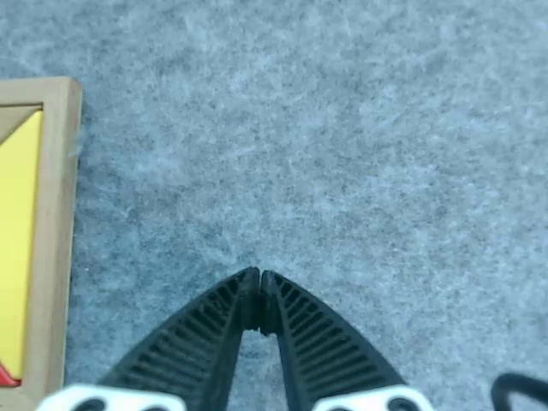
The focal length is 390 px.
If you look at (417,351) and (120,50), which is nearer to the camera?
(417,351)

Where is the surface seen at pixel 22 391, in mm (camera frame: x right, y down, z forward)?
(-89, 63, 130)

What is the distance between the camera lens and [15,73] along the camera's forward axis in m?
0.159

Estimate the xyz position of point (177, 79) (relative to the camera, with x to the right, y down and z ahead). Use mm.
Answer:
(-42, -50, 151)

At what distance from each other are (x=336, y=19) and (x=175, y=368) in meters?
0.134

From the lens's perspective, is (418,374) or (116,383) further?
(418,374)

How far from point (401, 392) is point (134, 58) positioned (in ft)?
0.487

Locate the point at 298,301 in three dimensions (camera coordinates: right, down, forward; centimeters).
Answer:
(0.4, 2.7, 10.8)

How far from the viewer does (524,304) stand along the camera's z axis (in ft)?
0.425

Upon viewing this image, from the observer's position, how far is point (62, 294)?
0.138m

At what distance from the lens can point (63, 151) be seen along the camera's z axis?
143mm

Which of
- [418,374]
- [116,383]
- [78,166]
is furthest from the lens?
[78,166]

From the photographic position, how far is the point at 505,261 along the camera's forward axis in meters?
0.132

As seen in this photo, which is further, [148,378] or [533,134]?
[533,134]

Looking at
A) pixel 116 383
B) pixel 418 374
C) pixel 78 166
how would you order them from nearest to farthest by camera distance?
pixel 116 383
pixel 418 374
pixel 78 166

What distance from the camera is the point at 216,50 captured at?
5.98 inches

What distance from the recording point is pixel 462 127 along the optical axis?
14.0 centimetres

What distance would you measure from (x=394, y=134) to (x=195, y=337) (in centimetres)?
9.8

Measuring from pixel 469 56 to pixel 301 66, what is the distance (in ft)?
0.204

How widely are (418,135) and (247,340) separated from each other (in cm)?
9.5

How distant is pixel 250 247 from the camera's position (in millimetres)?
140

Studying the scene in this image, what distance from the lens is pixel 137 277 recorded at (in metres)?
0.141

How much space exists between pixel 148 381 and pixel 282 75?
0.371ft
